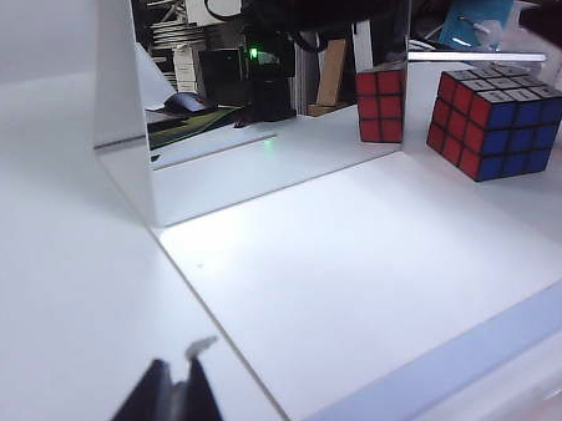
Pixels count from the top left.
1. I need the approach-axis distance from the fingertips to the cube located at (496, 116).
1. 25.3 cm
2. 17.6 cm
1
2. What's the sideways correction so the jaws line up with the cube located at (496, 116)?
1. left: 16.7 cm
2. right: 16.7 cm
2
